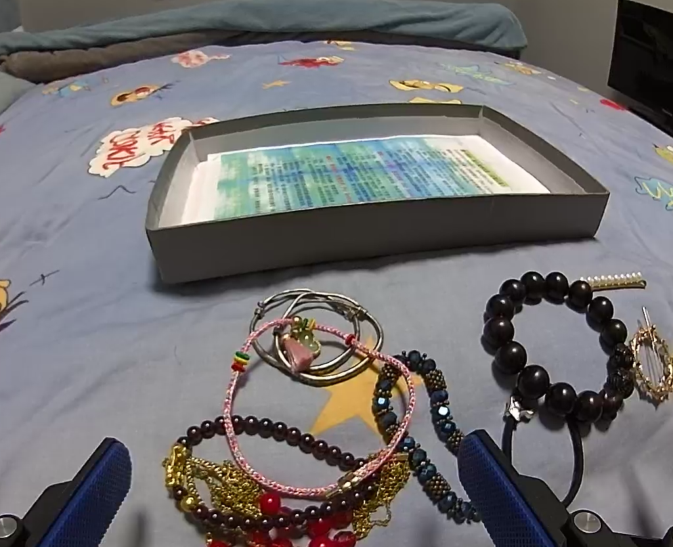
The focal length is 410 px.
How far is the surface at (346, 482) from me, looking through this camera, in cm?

13.0

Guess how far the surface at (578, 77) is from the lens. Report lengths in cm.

158.9

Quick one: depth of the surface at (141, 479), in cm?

12.1

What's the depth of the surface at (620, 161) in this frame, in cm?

39.7

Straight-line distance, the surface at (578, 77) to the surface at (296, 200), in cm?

204.6

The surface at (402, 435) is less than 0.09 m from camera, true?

No.

